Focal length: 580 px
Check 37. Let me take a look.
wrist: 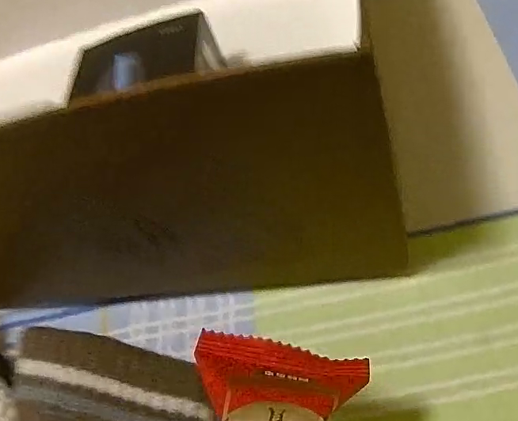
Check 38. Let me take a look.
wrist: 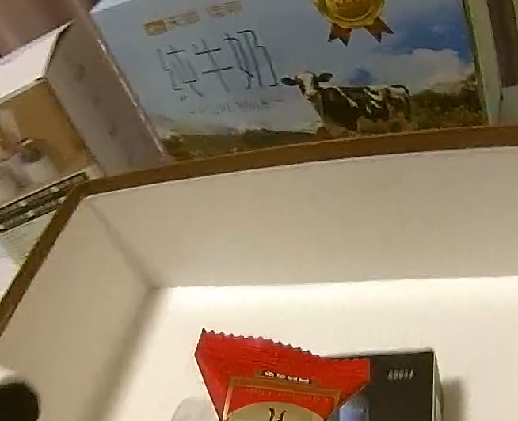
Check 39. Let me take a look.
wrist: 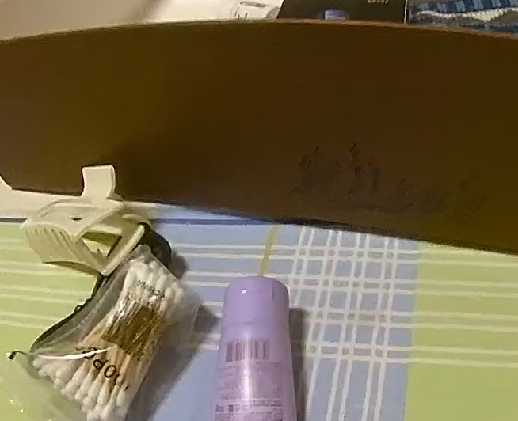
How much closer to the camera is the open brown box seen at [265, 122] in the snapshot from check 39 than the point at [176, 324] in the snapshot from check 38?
180 millimetres

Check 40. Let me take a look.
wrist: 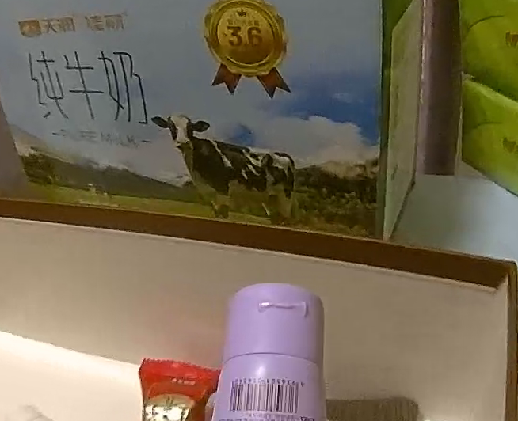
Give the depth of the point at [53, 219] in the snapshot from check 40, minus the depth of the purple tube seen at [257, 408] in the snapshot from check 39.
61 millimetres

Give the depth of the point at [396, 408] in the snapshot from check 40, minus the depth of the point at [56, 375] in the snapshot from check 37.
67 millimetres

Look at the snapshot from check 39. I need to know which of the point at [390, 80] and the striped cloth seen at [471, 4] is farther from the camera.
the striped cloth seen at [471, 4]

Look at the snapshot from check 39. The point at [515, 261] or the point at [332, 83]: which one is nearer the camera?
the point at [332, 83]

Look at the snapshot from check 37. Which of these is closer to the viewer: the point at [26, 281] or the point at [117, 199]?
the point at [117, 199]

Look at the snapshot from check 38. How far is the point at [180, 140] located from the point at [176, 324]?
161 millimetres

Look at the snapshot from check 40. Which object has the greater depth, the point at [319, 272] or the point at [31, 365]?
the point at [31, 365]

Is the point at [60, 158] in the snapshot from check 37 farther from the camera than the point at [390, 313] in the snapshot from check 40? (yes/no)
no

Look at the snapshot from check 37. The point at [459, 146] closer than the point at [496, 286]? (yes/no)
no

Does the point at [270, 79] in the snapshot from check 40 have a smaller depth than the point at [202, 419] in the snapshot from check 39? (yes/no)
no

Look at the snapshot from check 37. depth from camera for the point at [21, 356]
220 millimetres

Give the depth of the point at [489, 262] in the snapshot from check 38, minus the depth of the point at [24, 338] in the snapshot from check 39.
53 millimetres

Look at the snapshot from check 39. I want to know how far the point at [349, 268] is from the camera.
281 millimetres

